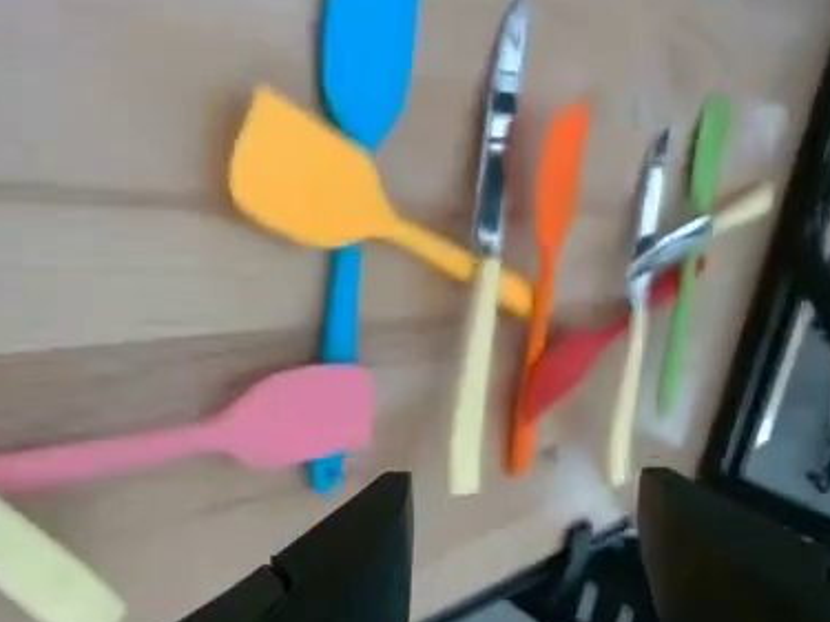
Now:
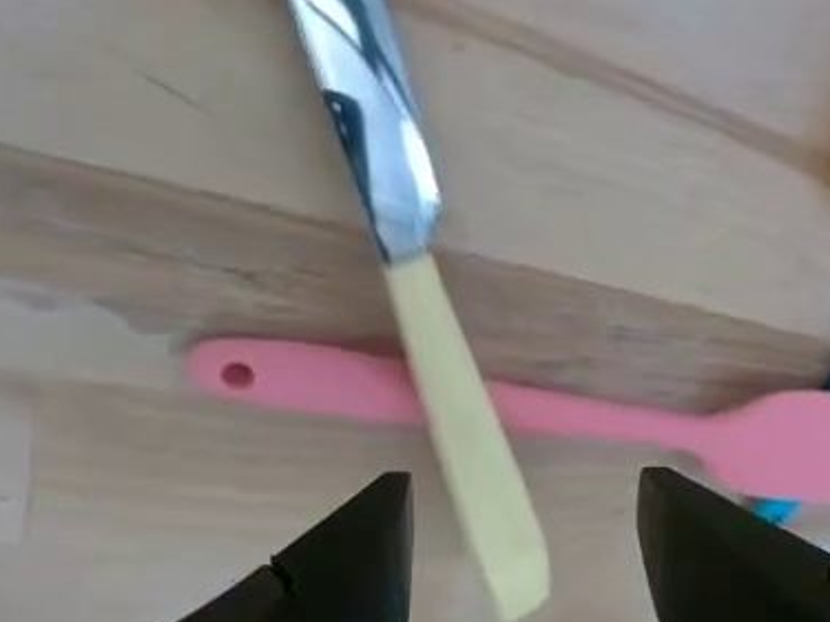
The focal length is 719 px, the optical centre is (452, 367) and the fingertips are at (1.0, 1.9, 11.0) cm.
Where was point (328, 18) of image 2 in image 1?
out of view
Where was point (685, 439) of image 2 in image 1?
[209, 442]
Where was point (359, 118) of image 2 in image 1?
out of view
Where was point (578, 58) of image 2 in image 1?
out of view
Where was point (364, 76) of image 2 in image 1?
out of view
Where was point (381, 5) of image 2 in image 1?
out of view
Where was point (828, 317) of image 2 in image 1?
[289, 308]
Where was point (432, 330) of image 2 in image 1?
out of view
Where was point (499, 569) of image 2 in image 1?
[52, 606]
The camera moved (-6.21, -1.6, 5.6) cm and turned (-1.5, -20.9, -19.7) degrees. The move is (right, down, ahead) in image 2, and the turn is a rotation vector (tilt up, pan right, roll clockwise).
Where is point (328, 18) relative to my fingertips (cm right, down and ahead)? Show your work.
In image 1: out of view, so can't triangulate
Depth by eye ≈ 11.9 cm
Right of the camera = (x - centre x) * depth / focal length = (328 - 452) * 11.9 / 719 = -2.1 cm
Down from the camera = (y - centre y) * depth / focal length = (18 - 367) * 11.9 / 719 = -5.8 cm
Offset = (right, down, depth) - fingertips = (-2.1, -5.8, 11.9) - (1.0, 1.9, 11.0) = (-3.1, -7.7, 0.9) cm
Between the fingers? no
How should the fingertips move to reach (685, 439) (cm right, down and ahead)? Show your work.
In image 1: (209, 442)
Lens distortion: small
With the camera's turn undone = (209, 442) rotated by (1.5, 20.9, 19.7) degrees = (468, 382)
Parallax in x = 468 - 685 = -217 px
Pixels from centre = 468 - 452 = 16 px
Depth = (focal length * move right - pixels from centre * move ahead) / parallax = (719 * (-6.21) - 16 * 5.6) / (-217) = (-4464.99 - 89.6) / (-217) = -4554.59 / (-217) = 21.0 cm
Right of the camera = (x - centre x) * depth / focal length = (685 - 452) * 21.0 / 719 = 6.8 cm
Down from the camera = (y - centre y) * depth / focal length = (439 - 367) * 21.0 / 719 = 2.1 cm
Offset = (right, down, depth) - fingertips = (6.8, 2.1, 21.0) - (1.0, 1.9, 11.0) = (5.8, 0.2, 10.0) cm
Between the fingers? no
